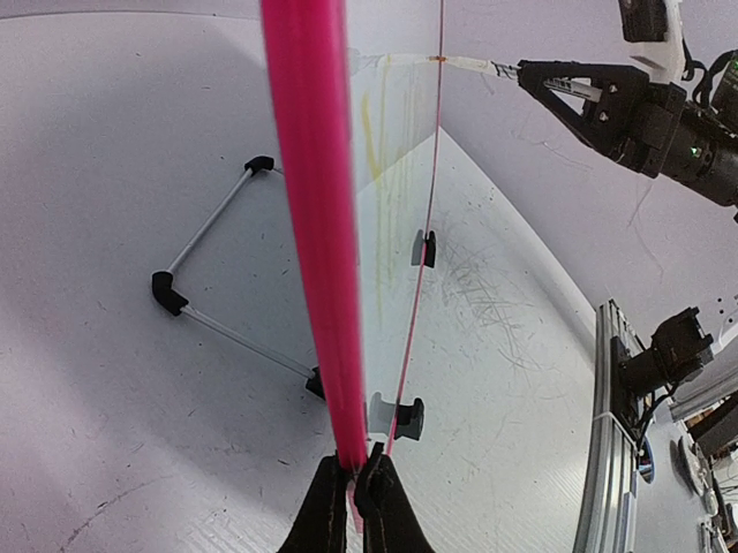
the depth at pixel (52, 456)? I need it in centimetres. Answer: roughly 11.6 centimeters
Say whether pixel (468, 277) is located less than 20 centimeters from the camera that shot this. True or false? Answer: false
camera distance: pixel (242, 472) less than pixel (579, 502)? True or false? Answer: true
Q: distance between pixel (315, 114) and pixel (641, 497)? I need it in centimetres. Answer: roughly 57.5 centimeters
Please tell me the depth of pixel (299, 520) as seen from the camera. I need it in centimetres. Answer: roughly 6.5 centimeters
